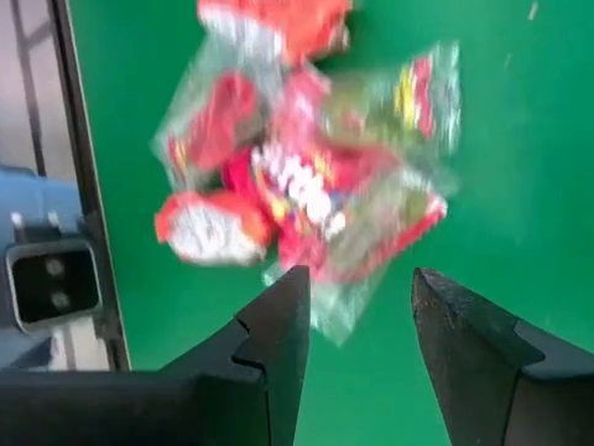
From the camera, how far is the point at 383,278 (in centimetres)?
15.8

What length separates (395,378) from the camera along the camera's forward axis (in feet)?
0.517

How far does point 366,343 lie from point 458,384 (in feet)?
0.296

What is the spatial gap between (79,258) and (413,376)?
0.196 metres

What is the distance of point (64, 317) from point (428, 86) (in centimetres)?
21.9

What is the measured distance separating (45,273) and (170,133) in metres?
0.106

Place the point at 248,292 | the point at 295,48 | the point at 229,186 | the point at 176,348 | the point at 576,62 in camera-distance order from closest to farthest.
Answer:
the point at 576,62 → the point at 295,48 → the point at 229,186 → the point at 248,292 → the point at 176,348

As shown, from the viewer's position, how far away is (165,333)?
231 mm

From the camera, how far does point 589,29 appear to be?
116 mm

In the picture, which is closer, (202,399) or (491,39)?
(202,399)

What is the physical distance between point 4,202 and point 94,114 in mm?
71

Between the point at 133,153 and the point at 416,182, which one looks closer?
the point at 416,182

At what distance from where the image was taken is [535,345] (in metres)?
0.061

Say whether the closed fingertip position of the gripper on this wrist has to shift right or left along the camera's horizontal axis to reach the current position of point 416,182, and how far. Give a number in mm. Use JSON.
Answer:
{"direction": "right", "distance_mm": 23}

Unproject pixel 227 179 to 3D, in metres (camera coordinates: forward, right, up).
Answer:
(0.176, -0.029, 0.019)

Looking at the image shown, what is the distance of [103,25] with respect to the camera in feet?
0.819

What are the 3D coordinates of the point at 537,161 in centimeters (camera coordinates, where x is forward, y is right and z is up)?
(12.6, 8.0, 2.0)

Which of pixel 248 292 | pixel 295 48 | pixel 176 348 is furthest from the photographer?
pixel 176 348

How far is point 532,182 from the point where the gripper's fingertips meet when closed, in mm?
69

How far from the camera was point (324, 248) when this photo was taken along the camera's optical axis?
6.12 inches

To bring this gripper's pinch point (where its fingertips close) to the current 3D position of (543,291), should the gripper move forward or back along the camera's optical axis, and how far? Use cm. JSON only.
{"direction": "forward", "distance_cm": 1.9}

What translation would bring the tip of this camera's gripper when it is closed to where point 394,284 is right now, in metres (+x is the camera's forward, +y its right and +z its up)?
(0.048, 0.018, -0.006)

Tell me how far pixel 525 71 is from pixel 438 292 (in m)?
0.091

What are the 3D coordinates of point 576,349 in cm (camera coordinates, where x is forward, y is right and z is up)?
(6.0, 4.4, -2.0)

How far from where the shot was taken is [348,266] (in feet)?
0.500

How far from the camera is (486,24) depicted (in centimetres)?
13.2

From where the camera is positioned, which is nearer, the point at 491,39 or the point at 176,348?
the point at 491,39
